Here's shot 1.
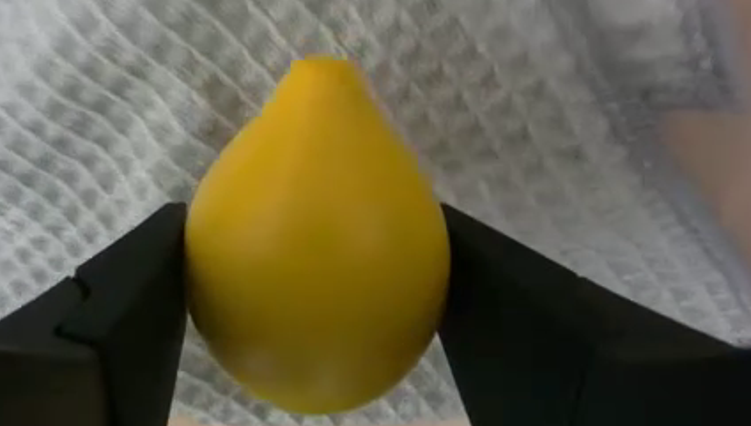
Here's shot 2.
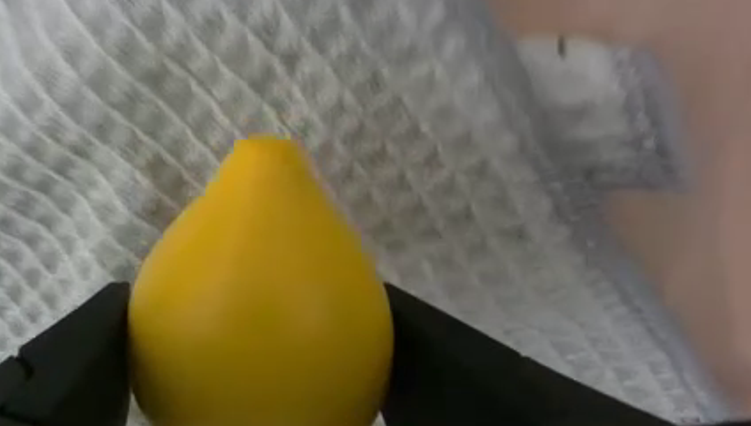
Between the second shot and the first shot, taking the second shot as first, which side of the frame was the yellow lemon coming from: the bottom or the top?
the bottom
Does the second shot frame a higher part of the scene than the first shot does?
yes
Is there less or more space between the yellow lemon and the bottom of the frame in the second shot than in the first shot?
less
